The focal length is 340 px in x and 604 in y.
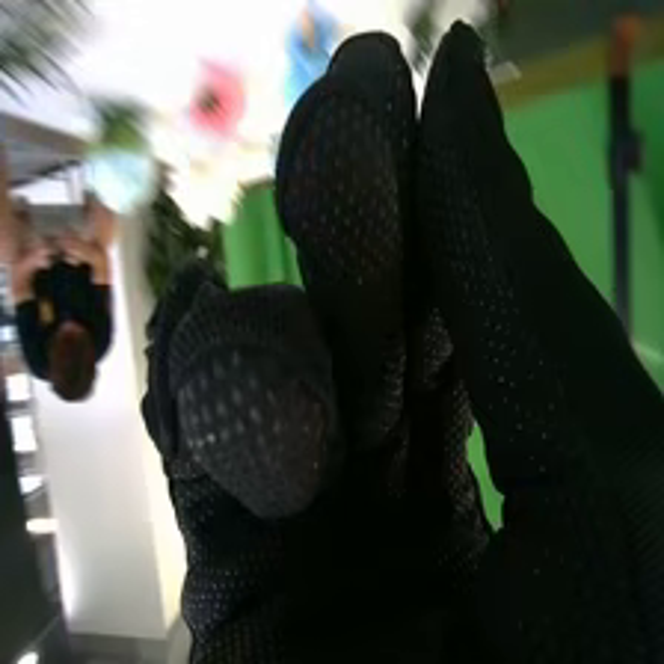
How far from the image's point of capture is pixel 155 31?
0.589ft

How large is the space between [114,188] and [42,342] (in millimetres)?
2282

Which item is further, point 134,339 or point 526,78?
point 134,339

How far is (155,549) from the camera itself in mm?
3072

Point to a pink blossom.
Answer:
(220, 96)

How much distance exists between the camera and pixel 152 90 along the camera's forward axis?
223 mm

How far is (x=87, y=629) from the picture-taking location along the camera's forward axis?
10.594 ft

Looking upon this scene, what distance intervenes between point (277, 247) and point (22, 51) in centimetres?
130.5

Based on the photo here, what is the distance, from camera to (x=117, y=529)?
3112 millimetres

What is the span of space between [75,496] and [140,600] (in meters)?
0.844

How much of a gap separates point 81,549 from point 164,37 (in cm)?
402.3

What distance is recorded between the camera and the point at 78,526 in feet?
10.439

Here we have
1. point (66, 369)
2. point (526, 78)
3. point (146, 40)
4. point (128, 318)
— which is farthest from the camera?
point (128, 318)

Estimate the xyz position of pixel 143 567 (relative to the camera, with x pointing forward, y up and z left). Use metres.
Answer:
(3.092, -1.246, 1.783)

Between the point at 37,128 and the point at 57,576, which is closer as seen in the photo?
the point at 37,128

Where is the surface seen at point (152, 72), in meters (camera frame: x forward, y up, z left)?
(0.208, 0.091, 0.115)

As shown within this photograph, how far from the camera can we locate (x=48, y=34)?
0.490 ft

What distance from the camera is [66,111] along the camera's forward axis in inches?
8.48
